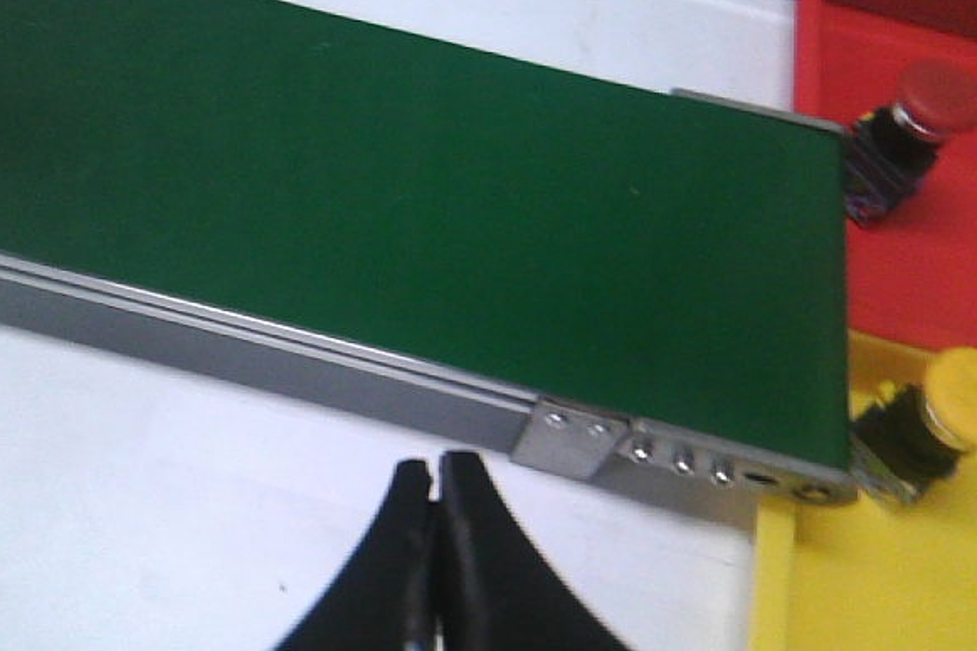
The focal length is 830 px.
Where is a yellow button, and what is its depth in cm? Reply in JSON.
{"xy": [952, 369], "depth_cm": 29.7}
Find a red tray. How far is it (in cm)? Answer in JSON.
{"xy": [881, 4], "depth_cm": 48.2}
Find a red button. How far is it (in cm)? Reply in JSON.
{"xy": [937, 91], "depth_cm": 35.8}
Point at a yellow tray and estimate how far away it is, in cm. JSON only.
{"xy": [863, 629], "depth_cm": 32.4}
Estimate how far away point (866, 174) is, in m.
0.396
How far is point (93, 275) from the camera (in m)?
0.294
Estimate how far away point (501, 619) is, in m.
0.074
